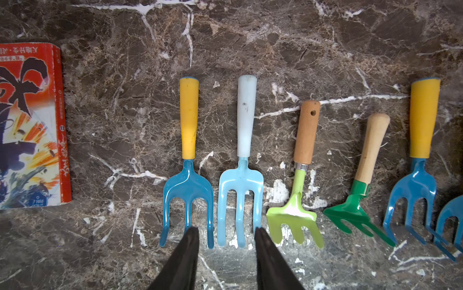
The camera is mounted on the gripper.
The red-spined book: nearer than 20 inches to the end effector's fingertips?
Yes

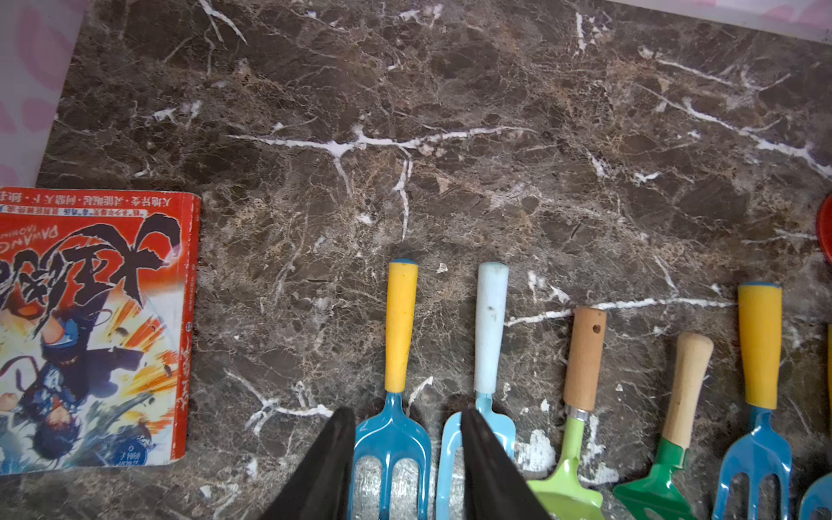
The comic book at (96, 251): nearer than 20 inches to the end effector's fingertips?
Yes

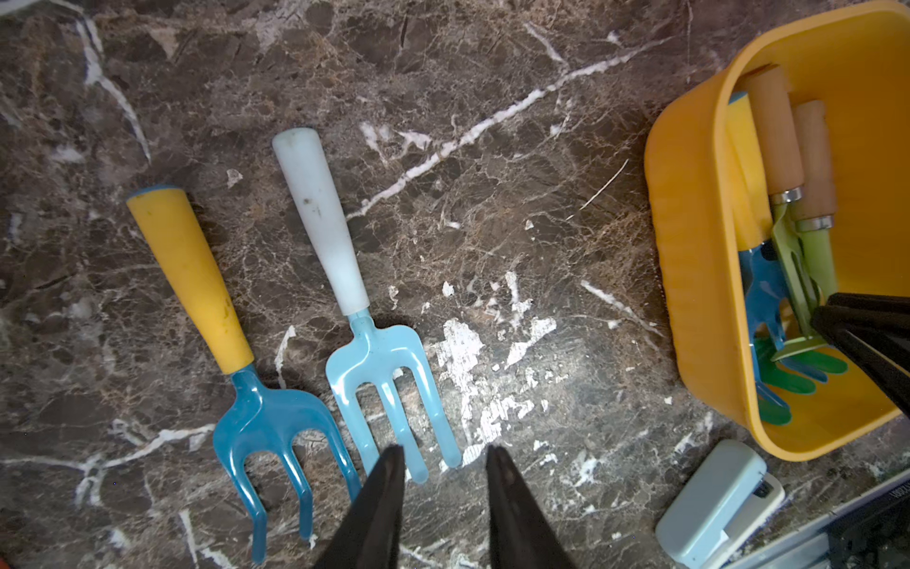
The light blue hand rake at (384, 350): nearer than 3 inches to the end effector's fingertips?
No

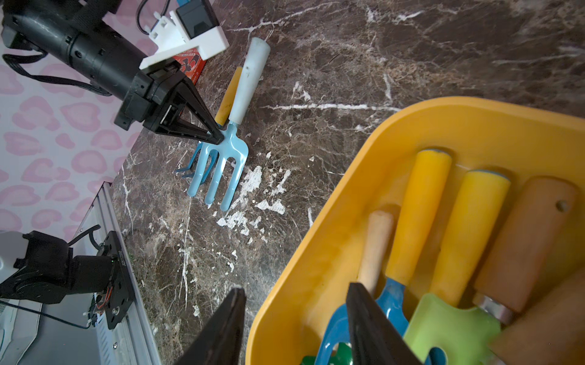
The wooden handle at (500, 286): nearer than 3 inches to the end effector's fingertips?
No

